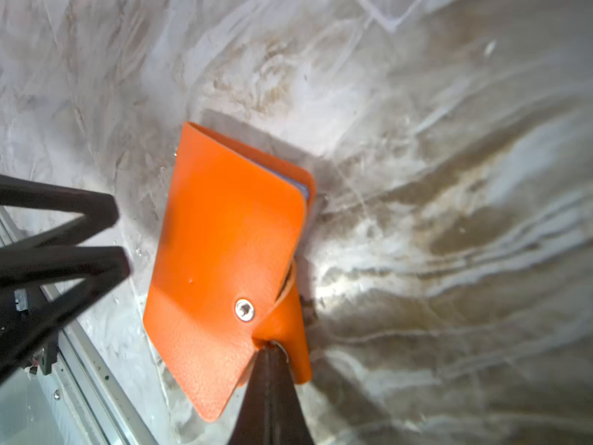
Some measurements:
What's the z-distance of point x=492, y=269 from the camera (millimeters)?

71 mm

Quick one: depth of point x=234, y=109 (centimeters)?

11.1 cm

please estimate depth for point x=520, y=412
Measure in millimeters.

71 mm

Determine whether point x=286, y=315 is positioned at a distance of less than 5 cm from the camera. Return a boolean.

false

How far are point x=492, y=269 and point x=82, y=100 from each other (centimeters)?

27.8 cm

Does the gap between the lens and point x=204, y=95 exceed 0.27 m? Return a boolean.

false

